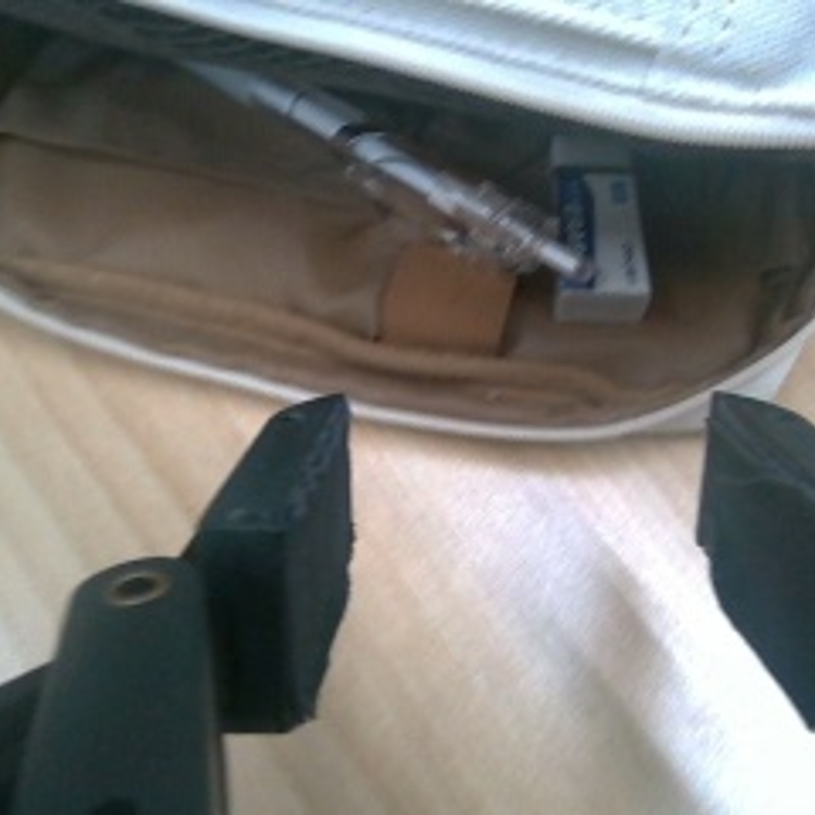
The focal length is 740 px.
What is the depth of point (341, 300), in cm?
17.0
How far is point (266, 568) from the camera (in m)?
0.070
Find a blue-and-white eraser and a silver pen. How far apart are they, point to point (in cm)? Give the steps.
Blue-and-white eraser: at (599, 205), depth ≈ 16.7 cm
Silver pen: at (504, 229), depth ≈ 16.3 cm
Gap across the image ≈ 2.3 cm
Depth gap = 16.7 − 16.3 = 0.4 cm
Total distance = √(gap across the image² + depth gap²) = √(2.3² + 0.4²) = 2.3 cm
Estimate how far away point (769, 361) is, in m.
0.159
